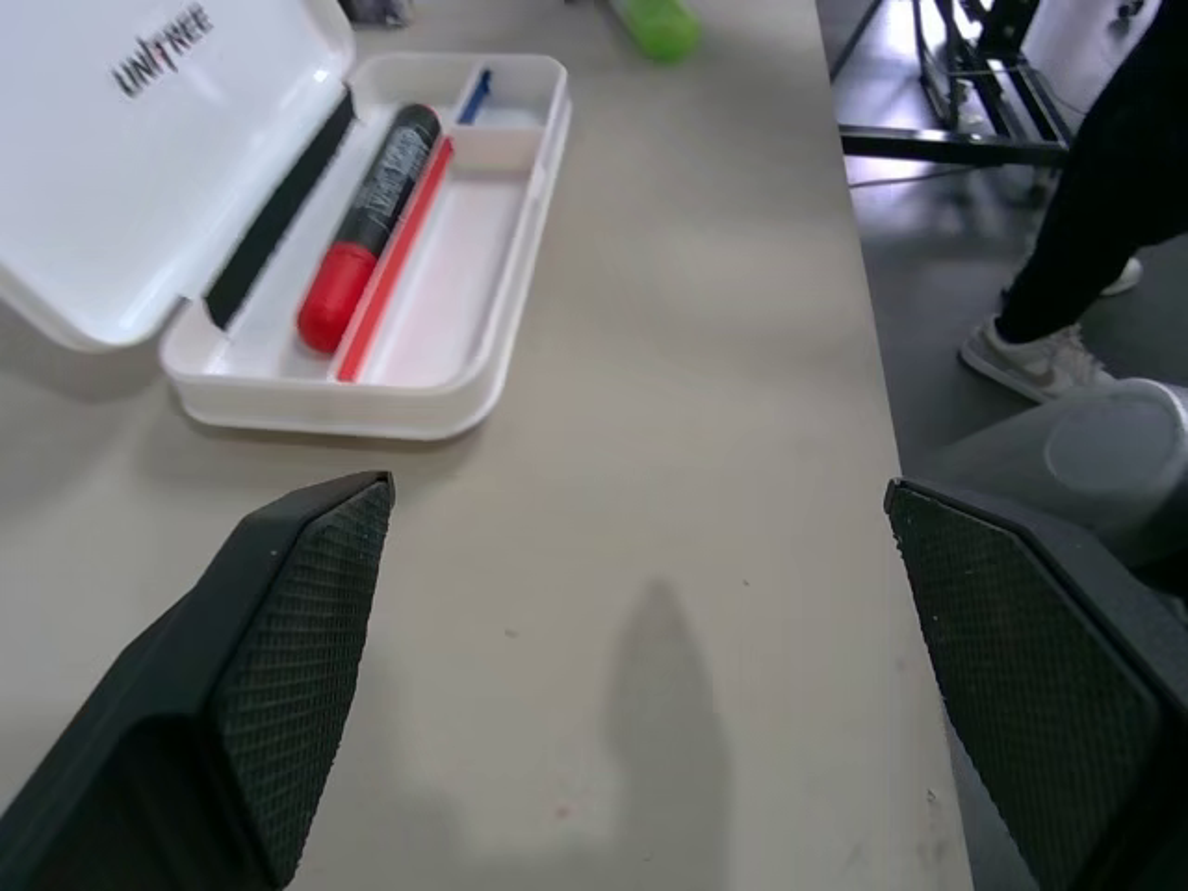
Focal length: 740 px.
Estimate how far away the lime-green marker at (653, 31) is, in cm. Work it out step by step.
Actual size ≈ 3.0 cm
Edges: (628, 31), (698, 31)
Size in the image = 698 - 628 = 70 px
Depth = focal length * actual size / size in the image = 740 * 3.0 / 70 = 31.7 cm
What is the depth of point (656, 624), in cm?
14.8
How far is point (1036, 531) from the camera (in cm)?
7.5
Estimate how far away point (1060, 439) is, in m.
0.325
